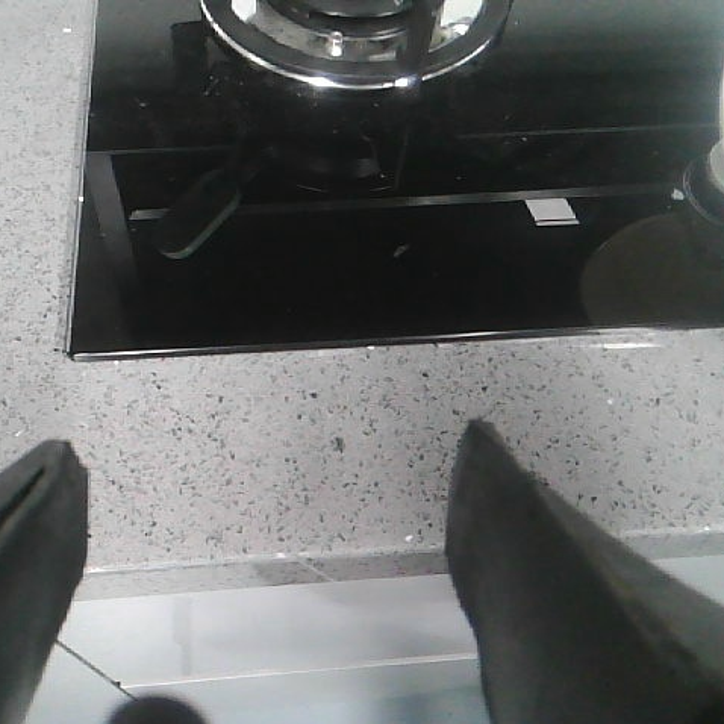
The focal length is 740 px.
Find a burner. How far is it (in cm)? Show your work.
Location: (326, 44)
Opposite edges: (229, 44), (488, 44)
Size in pixels = 488 - 229 = 259 px
Physical size ≈ 13.8 cm
Depth = focal length · physical size / size in pixels = 740 · 13.8 / 259 = 39.4 cm
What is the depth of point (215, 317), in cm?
31.6
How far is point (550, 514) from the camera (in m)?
0.090
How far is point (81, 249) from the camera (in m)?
0.334
